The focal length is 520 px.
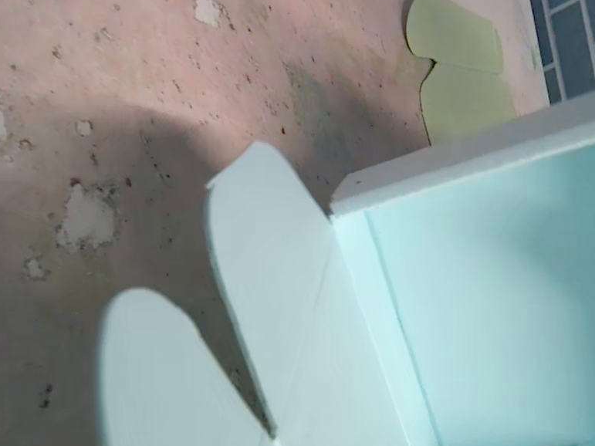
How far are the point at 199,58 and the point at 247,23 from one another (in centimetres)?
3.6

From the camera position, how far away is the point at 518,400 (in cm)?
22.6

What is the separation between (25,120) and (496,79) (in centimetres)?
42.8

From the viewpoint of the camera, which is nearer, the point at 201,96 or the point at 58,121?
the point at 58,121

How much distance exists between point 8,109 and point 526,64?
573 mm

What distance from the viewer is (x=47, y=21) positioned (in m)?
0.151

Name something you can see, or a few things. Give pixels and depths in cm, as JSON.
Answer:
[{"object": "box", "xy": [512, 312], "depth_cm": 21.3}]

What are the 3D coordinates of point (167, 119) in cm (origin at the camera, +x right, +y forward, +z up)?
(-4.2, 17.4, 3.0)

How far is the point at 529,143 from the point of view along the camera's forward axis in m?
0.163

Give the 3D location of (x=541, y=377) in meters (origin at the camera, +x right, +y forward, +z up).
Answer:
(0.108, 0.220, -0.065)

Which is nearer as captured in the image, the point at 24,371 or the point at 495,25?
the point at 24,371

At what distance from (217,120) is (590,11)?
667 millimetres

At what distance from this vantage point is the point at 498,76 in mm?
485

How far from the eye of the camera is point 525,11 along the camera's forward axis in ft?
2.084

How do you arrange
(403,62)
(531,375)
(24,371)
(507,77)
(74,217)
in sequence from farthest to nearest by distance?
1. (507,77)
2. (403,62)
3. (531,375)
4. (74,217)
5. (24,371)

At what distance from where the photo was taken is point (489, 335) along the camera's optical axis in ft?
0.719

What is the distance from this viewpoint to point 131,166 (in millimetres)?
159

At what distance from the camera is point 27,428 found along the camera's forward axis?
0.117m
